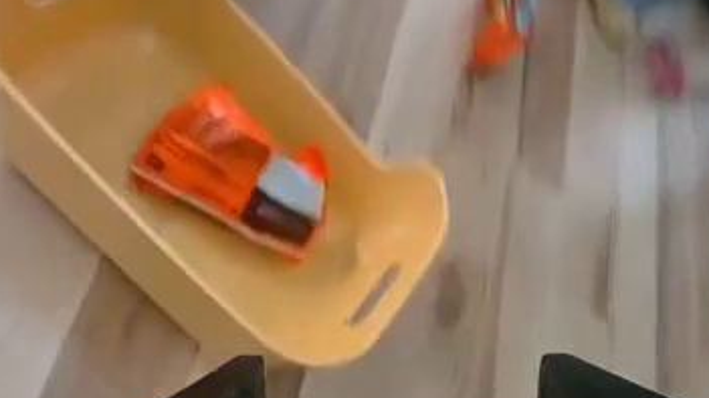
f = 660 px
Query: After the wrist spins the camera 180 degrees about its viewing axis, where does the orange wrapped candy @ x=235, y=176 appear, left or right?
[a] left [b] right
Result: [b] right
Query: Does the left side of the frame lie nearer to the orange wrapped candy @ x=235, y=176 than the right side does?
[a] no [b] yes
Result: [b] yes
